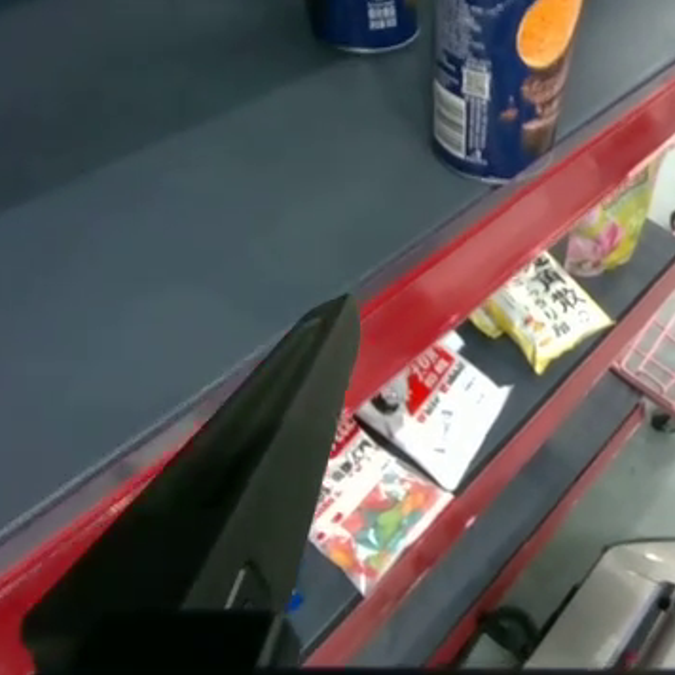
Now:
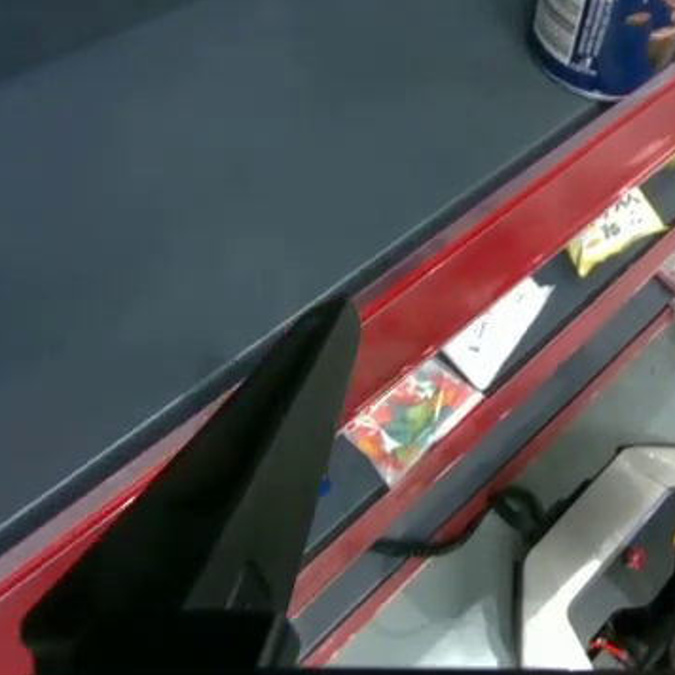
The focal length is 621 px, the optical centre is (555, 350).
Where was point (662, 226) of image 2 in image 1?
[610, 321]
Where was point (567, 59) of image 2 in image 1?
[463, 154]
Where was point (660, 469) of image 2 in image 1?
[649, 565]
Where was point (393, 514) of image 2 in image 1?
[370, 628]
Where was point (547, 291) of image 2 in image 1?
[506, 390]
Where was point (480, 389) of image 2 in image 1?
[449, 490]
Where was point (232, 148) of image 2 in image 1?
[186, 245]
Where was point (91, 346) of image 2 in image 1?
[57, 405]
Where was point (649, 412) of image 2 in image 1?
[635, 514]
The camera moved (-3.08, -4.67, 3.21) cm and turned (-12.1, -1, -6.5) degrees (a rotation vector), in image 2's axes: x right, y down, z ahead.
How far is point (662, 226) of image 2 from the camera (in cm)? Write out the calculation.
Match in image 1: (610, 321)
Lens distortion: small
With the camera's turn undone = (610, 321) rotated by (12.1, 1, 6.5) degrees = (634, 194)
Parallax in y = 194 - 226 = -32 px
Pixels from centre = 194 - 350 = -156 px
Depth = (focal length × move down - pixels from centre × move ahead) / parallax = (621 × (-4.67) - (-156) × 3.21) / (-32) = (-2900.07 - (-500.76)) / (-32) = -2399.31 / (-32) = 75.0 cm
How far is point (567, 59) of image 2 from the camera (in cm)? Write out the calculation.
Match in image 1: (463, 154)
Lens distortion: small
With the camera's turn undone = (463, 154) rotated by (12.1, 1, 6.5) degrees = (498, -12)
Parallax in y = -12 - 59 = -71 px
Pixels from centre = -12 - 350 = -362 px
Depth = (focal length × move down - pixels from centre × move ahead) / parallax = (621 × (-4.67) - (-362) × 3.21) / (-71) = (-2900.07 - (-1162.02)) / (-71) = -1738.05 / (-71) = 24.5 cm
